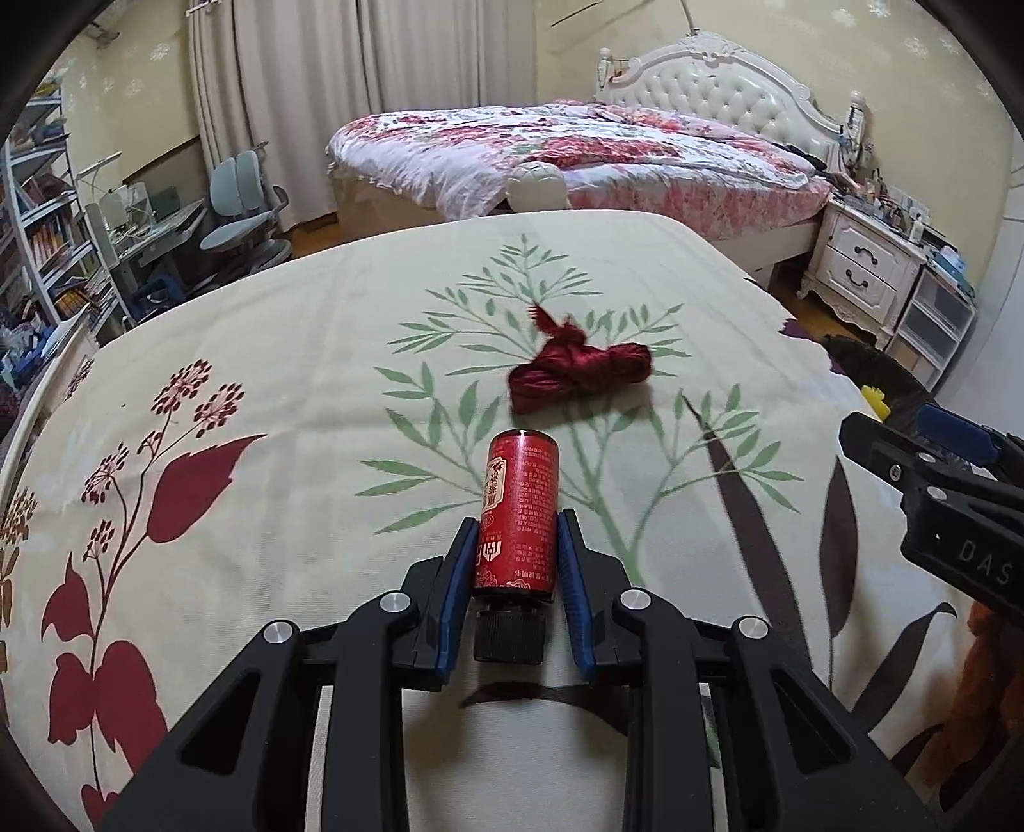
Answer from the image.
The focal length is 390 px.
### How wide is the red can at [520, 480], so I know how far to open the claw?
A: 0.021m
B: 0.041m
A

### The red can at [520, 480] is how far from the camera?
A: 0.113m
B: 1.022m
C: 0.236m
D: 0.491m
A

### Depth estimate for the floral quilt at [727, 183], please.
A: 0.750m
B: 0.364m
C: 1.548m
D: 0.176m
A

